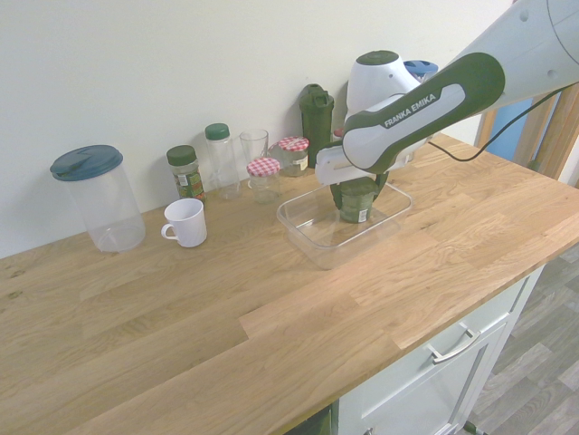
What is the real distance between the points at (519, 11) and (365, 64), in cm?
23.9
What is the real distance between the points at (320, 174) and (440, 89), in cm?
33.2
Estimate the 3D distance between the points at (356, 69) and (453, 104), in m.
0.221
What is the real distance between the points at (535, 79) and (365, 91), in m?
0.261
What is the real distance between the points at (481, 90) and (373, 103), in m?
0.231
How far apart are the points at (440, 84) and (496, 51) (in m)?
0.060
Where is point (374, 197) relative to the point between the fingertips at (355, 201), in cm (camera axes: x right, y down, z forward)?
4.1, -1.0, -0.9
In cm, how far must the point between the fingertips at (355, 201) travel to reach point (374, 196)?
4.3
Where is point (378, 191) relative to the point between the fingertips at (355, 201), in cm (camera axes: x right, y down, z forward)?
4.8, -2.2, -2.3
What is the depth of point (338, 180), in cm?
73.9
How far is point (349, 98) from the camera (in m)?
0.615
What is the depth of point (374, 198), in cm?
82.7
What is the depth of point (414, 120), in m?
0.448
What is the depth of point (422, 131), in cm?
44.7
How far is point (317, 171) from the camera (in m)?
0.723
